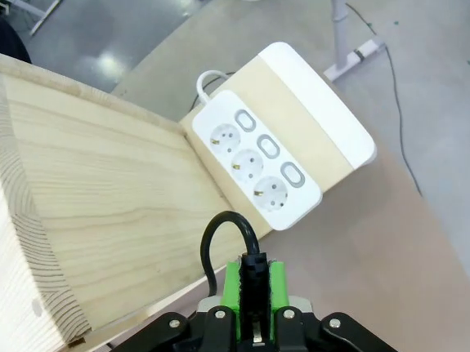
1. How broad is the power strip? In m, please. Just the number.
0.069
